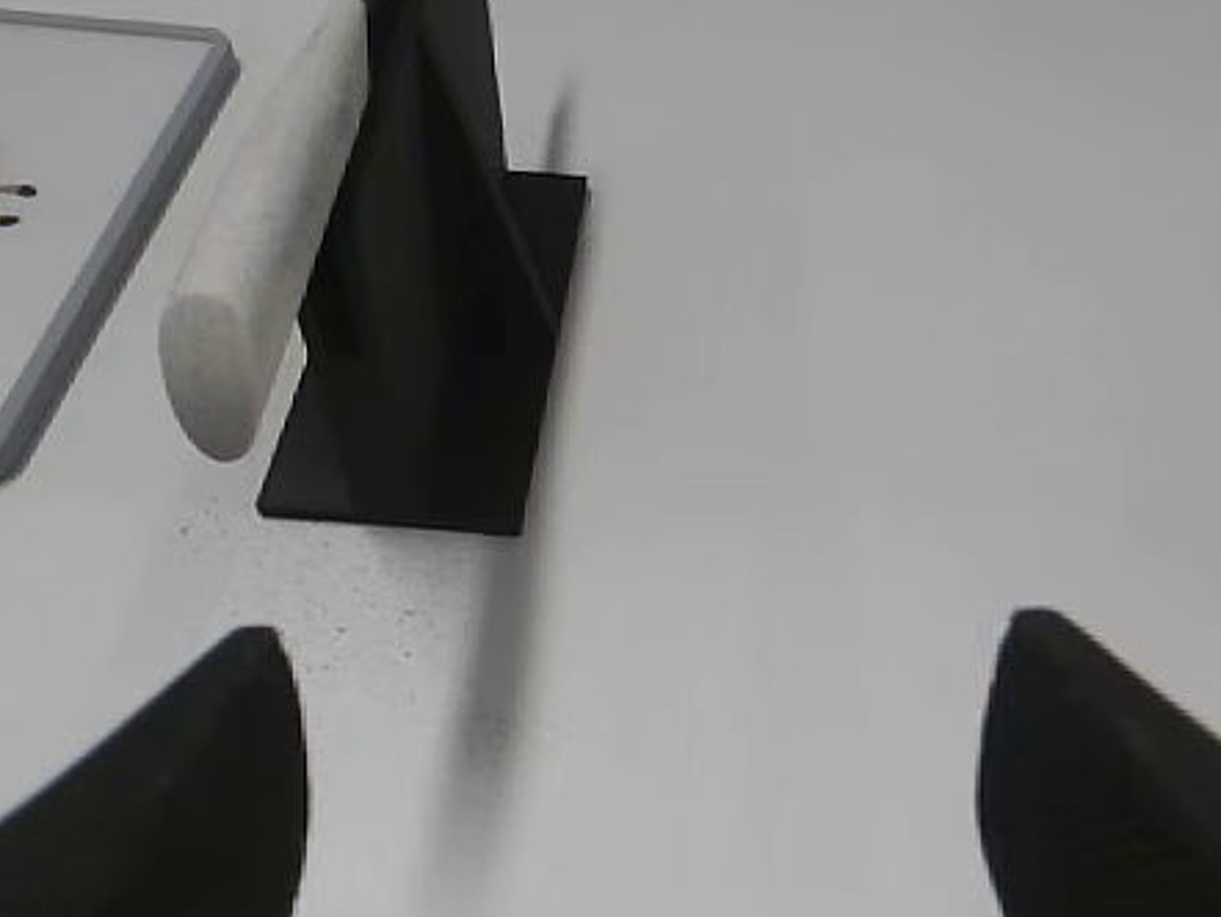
<question>To slide the grey-white handle at 233,302 to the nearest side edge of the photo, which way should it move, left or right?</question>
<answer>left</answer>
<question>Which direction, right or left, would you tug the grey-white handle at 233,302 to get it nearer the middle of the image?</question>
<answer>right</answer>
